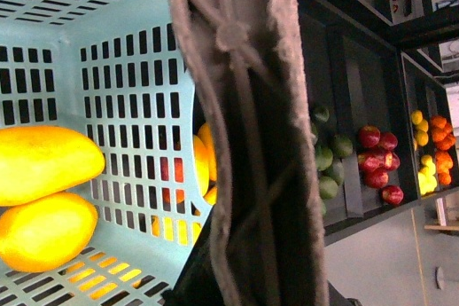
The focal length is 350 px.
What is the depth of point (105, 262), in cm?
30.5
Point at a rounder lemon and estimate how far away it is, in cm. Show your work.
Position in the image: (43, 230)
Endpoints: (34, 200), (56, 268)
Span in pixels = sqrt((56 - 34)**2 + (268 - 200)**2) = 71 px
Physical span ~ 5.8 cm
Distance = focal length * physical span / span in pixels = 350 * 5.8 / 71 = 28.6 cm
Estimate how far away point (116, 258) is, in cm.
30.8
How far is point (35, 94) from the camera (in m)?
0.322
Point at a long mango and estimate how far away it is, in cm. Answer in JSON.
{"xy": [23, 165], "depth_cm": 26.1}
